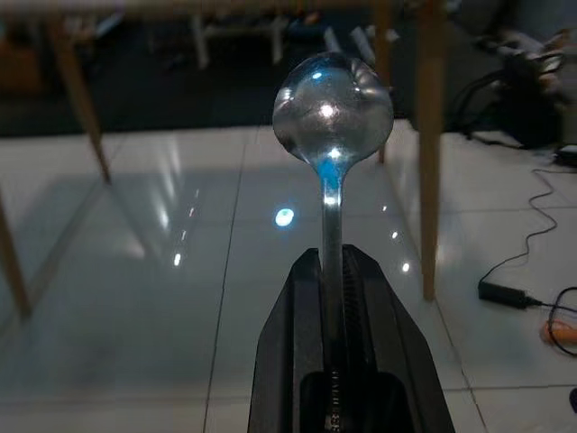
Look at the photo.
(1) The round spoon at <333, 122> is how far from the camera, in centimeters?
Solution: Close to 11.8 cm.
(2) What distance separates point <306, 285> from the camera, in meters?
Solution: Close to 0.084 m.
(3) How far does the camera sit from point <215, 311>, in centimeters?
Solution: The camera is 94.2 cm from point <215, 311>.
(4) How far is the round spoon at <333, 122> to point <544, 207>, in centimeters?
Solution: About 135.9 cm apart.
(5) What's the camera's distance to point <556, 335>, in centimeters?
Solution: Its depth is about 83.1 cm.
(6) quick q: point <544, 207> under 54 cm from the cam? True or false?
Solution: false
